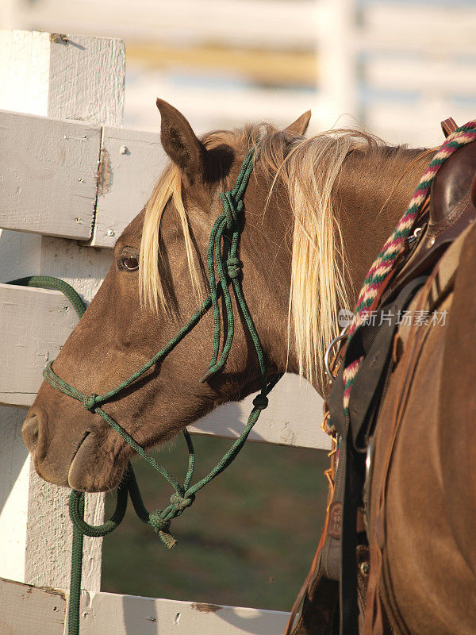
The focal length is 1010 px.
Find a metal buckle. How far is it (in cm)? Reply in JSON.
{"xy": [328, 352], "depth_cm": 149.9}
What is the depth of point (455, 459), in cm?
123.4
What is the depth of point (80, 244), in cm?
192.3
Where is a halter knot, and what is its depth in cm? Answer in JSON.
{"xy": [231, 209], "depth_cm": 161.8}
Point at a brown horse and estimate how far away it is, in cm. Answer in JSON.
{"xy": [170, 279], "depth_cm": 165.7}
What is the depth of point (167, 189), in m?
1.667
